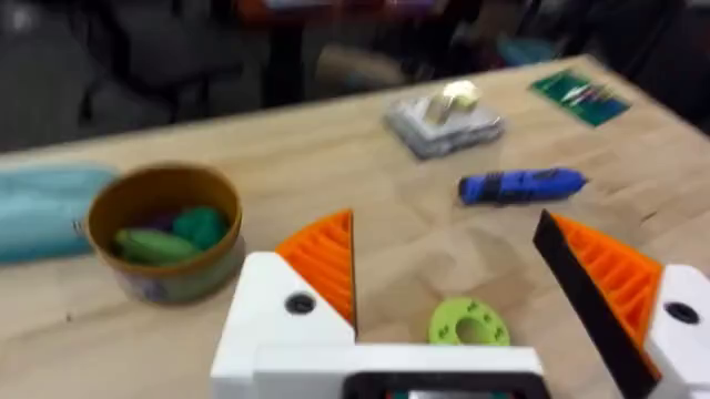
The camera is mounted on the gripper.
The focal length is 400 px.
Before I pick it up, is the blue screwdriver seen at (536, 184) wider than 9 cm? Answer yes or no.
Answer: no
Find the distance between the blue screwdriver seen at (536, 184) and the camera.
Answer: roughly 59.8 cm
